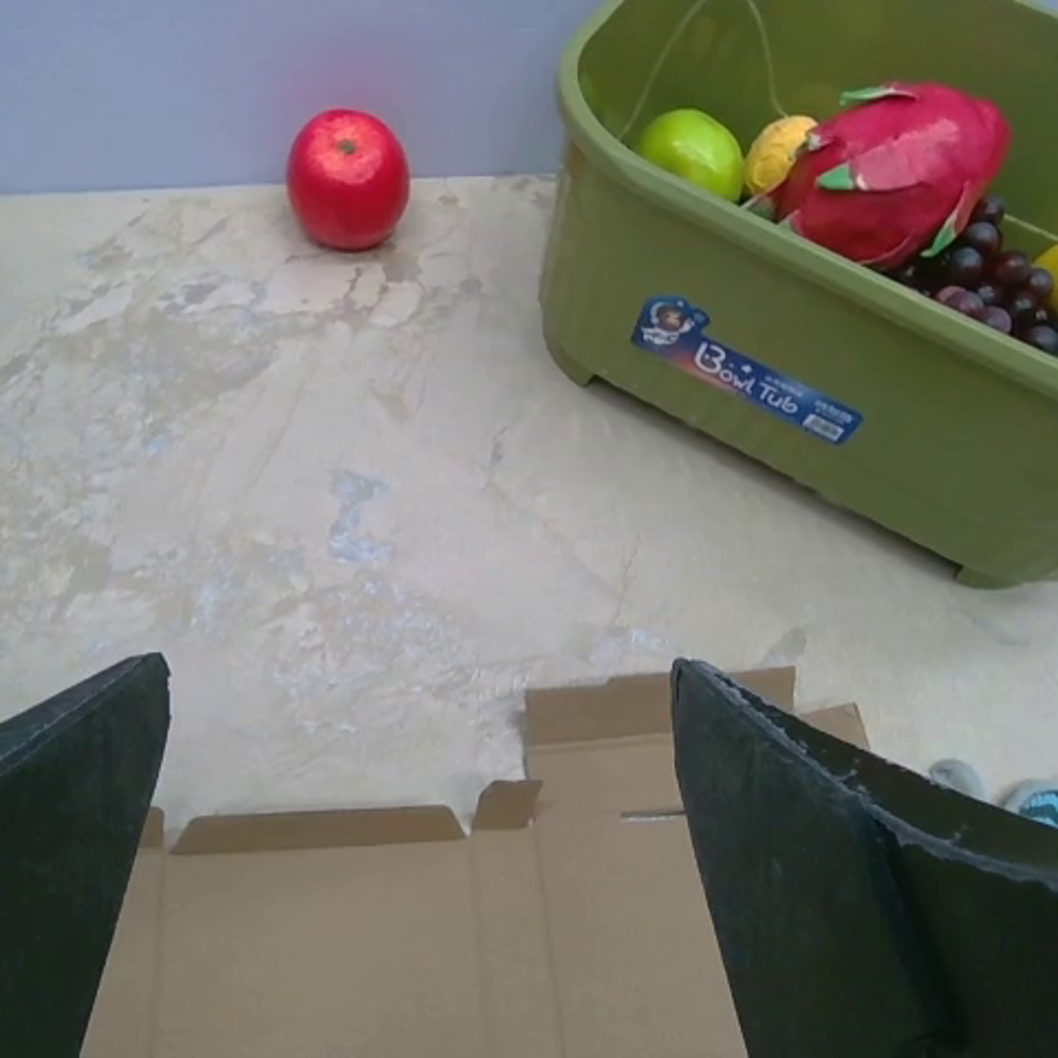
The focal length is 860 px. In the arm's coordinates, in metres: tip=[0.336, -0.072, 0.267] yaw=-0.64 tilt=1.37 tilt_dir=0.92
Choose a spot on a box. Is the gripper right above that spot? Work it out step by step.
Box: at (384, 931)
Where the gripper would land: (385, 894)
Offset right in the picture ≈ 0.000 m
Offset up in the picture ≈ -0.014 m
Picture right, in the arm's axes = (cos(yaw), sin(yaw)) = (cos(-0.64), sin(-0.64)) = (0.802, -0.597)
Picture up, in the arm's axes = (-sin(yaw), cos(yaw)) = (0.597, 0.802)
Move = offset right × picture right + offset up × picture up = 0.000 × (0.802, -0.597) + (-0.014) × (0.597, 0.802) = (-0.008, -0.011) m
Target = tip + move = (0.336, -0.072) + (-0.008, -0.011) = (0.328, -0.083) m
Length of the move = √((-0.008)² + (-0.011)²) = 0.014 m
Lined up (within 0.02 m)? 0.014 < 0.02, so yes
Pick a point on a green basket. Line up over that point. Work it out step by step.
Green basket: at (986, 450)
Where the gripper would land: (385, 894)
Offset right in the picture ≈ 0.260 m
Offset up in the picture ≈ 0.175 m
Picture right, in the arm's axes = (cos(yaw), sin(yaw)) = (cos(-0.64), sin(-0.64)) = (0.802, -0.597)
Picture up, in the arm's axes = (-sin(yaw), cos(yaw)) = (0.597, 0.802)
Move = offset right × picture right + offset up × picture up = 0.260 × (0.802, -0.597) + 0.175 × (0.597, 0.802) = (0.313, -0.015) m
Target = tip + move = (0.336, -0.072) + (0.313, -0.015) = (0.649, -0.087) m
Length of the move = √(0.313² + (-0.015)²) = 0.313 m
Lined up to begin with (within 0.02 m)? 0.313 ≥ 0.02, so no
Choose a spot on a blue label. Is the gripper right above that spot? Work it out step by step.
Blue label: at (673, 329)
Where the gripper would land: (385, 894)
Offset right in the picture ≈ 0.129 m
Offset up in the picture ≈ 0.253 m
Picture right, in the arm's axes = (cos(yaw), sin(yaw)) = (cos(-0.64), sin(-0.64)) = (0.802, -0.597)
Picture up, in the arm's axes = (-sin(yaw), cos(yaw)) = (0.597, 0.802)
Move = offset right × picture right + offset up × picture up = 0.129 × (0.802, -0.597) + 0.253 × (0.597, 0.802) = (0.254, 0.126) m
Target = tip + move = (0.336, -0.072) + (0.254, 0.126) = (0.590, 0.054) m
Length of the move = √(0.254² + 0.126²) = 0.284 m
Lined up (within 0.02 m)? 0.284 ≥ 0.02, so no
